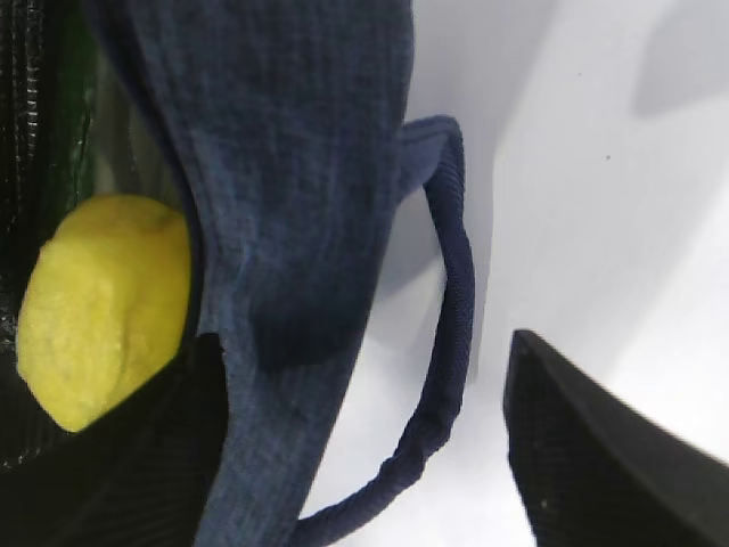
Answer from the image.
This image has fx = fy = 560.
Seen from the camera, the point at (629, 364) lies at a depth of 7.3 inches.
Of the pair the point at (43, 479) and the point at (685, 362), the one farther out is the point at (685, 362).
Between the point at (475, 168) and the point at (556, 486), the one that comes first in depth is the point at (556, 486).
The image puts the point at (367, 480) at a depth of 10.5 inches.
